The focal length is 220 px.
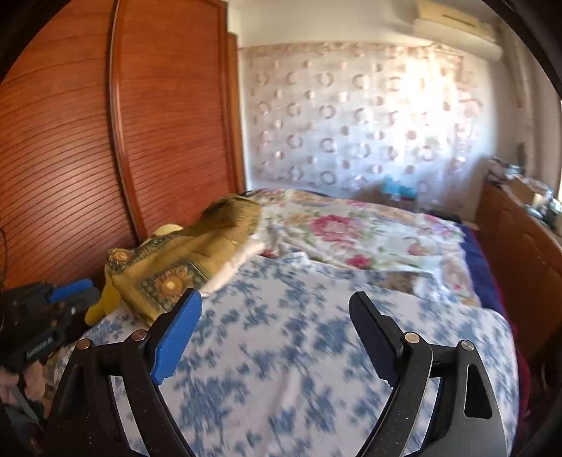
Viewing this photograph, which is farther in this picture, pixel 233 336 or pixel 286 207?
pixel 286 207

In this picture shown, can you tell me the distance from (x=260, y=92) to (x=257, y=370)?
87.48 inches

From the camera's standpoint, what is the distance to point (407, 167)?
159.4 cm

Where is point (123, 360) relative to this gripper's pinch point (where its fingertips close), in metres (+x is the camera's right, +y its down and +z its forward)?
(-0.057, 0.010, -0.075)

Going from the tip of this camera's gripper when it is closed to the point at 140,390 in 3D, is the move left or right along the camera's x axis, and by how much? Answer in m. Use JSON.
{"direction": "left", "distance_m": 0.043}

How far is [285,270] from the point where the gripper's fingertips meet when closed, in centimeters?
26.0

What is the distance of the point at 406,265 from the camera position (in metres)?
0.762

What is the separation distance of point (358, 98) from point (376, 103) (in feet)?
0.525

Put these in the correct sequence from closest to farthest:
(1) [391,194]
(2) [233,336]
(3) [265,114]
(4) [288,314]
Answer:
(2) [233,336] < (4) [288,314] < (1) [391,194] < (3) [265,114]

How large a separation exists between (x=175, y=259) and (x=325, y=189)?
1.881 meters

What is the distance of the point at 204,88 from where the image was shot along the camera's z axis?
0.904m

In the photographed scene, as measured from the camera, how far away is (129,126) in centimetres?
61.6

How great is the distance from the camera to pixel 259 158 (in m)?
2.178

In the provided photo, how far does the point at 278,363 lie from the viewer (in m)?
0.232

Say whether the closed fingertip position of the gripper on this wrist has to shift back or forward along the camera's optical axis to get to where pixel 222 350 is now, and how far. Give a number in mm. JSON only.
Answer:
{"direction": "forward", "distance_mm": 120}

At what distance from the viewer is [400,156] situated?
1.585 metres

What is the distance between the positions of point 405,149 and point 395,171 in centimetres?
22.6

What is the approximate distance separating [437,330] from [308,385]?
0.208 metres

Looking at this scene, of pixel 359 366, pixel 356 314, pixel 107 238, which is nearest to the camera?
pixel 356 314

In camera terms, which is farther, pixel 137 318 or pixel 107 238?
pixel 107 238

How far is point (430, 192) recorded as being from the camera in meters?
1.557

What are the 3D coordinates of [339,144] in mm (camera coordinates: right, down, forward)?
(581, -799, 1776)

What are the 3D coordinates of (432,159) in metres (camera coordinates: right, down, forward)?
(1.372, -0.641, 1.428)

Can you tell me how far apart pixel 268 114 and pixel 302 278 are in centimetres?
197.0

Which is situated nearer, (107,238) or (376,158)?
(107,238)

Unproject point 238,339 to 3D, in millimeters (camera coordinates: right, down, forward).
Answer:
(-49, 143, 266)

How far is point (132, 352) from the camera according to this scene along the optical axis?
60mm
